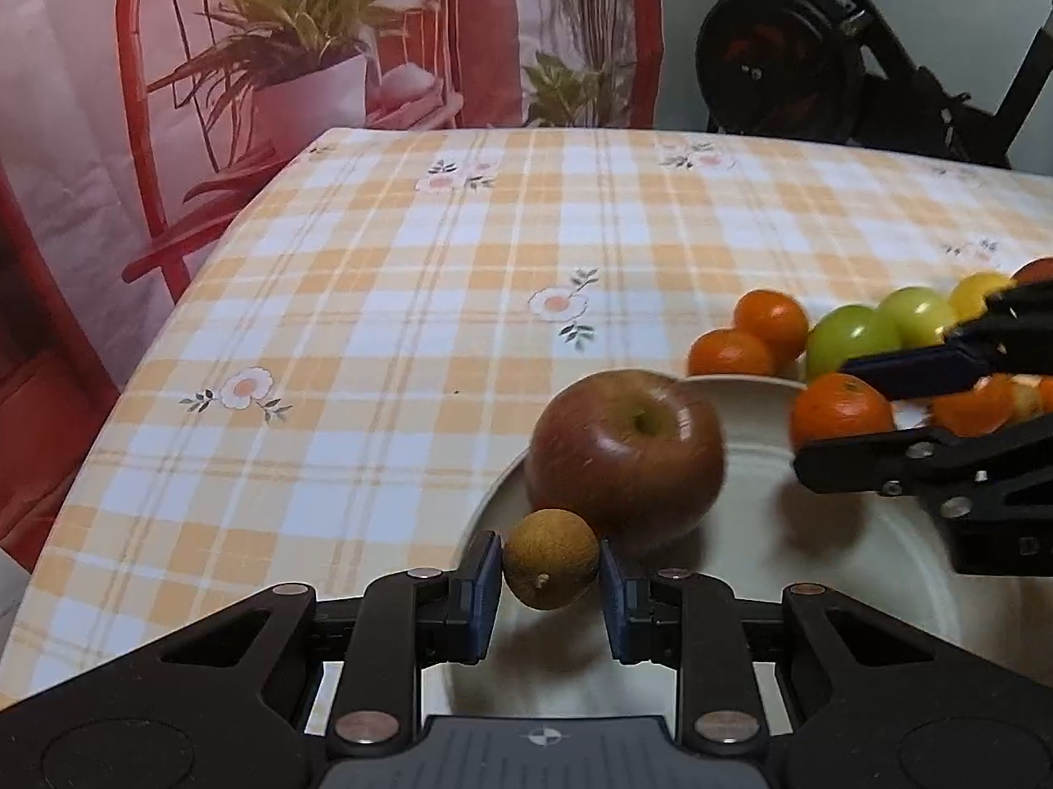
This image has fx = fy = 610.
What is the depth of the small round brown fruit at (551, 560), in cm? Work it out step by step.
True size ~ 2.6 cm
Edges: (551, 509), (551, 610)
Apparent size = 610 - 509 = 101 px
Distance = focal length * true size / apparent size = 610 * 2.6 / 101 = 15.7 cm
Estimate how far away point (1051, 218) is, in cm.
41.2
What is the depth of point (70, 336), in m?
0.425
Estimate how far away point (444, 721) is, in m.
0.061
